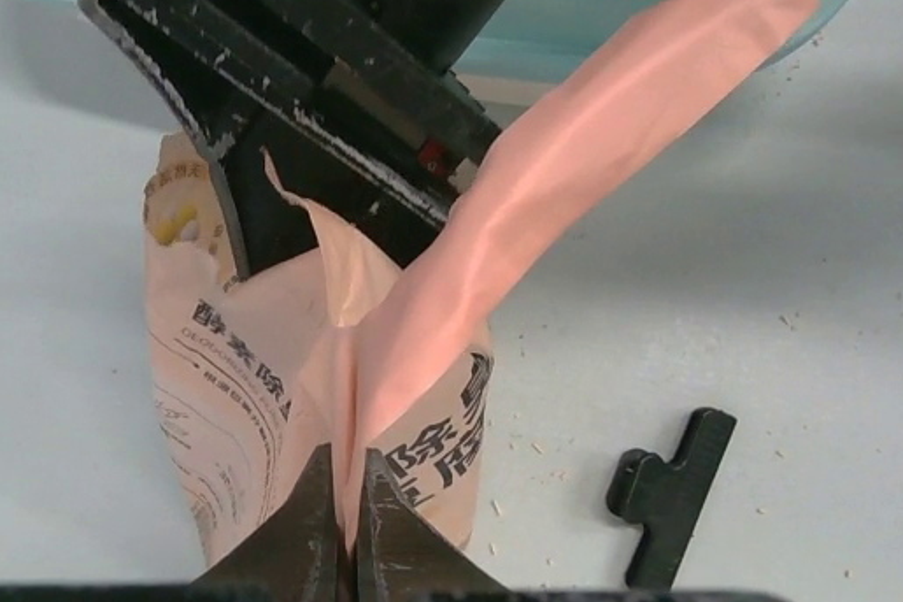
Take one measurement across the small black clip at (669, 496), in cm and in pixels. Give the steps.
Actual span ~ 4.4 cm
Endpoints: (616, 476), (701, 509)
Span in the image = sqrt((701 - 616)**2 + (509 - 476)**2) = 91 px
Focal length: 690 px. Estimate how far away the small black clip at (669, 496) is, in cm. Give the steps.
Depth = focal length * actual span / span in the image = 690 * 4.4 / 91 = 33.4 cm
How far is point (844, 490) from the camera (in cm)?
33.5
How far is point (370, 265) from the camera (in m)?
0.142
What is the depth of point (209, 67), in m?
0.146
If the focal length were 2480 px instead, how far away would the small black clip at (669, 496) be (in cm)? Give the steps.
Depth = focal length * actual span / span in the image = 2480 * 4.4 / 91 = 119.9 cm
